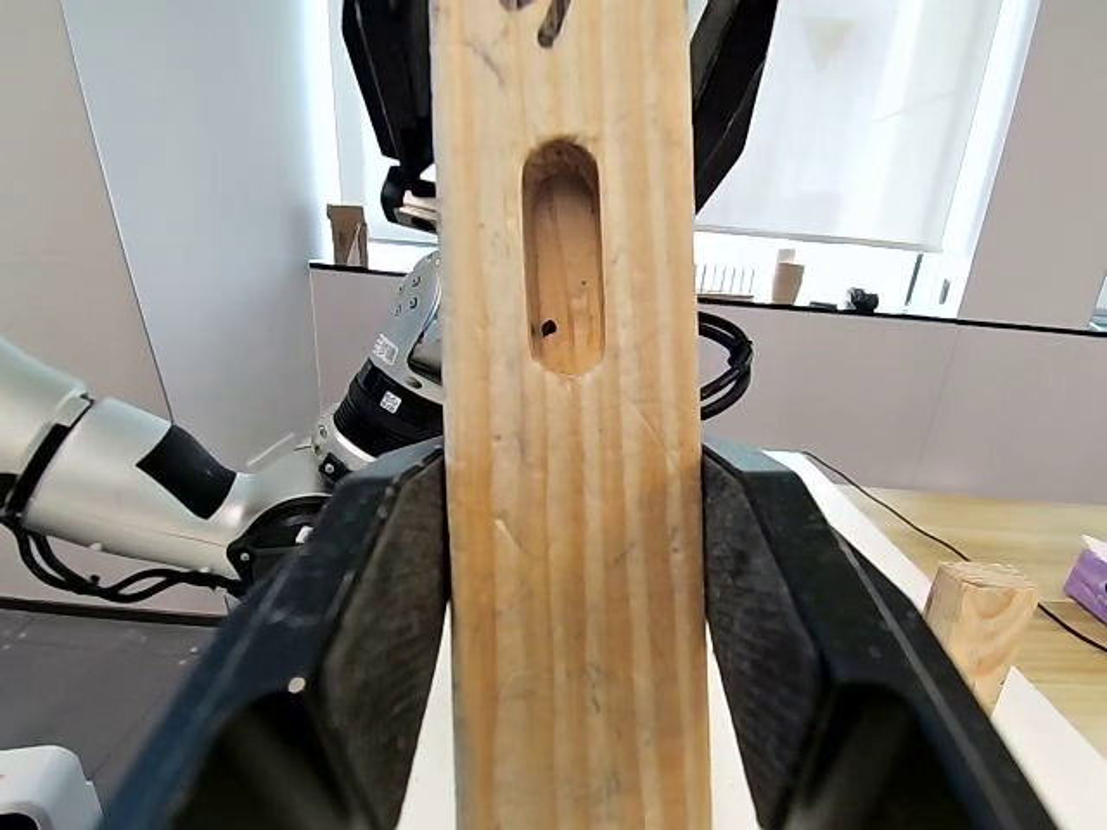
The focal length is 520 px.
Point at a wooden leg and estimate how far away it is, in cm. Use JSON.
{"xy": [563, 121], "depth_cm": 8.4}
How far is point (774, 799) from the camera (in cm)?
6.3
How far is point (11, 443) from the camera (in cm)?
26.5
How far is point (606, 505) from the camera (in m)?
0.08
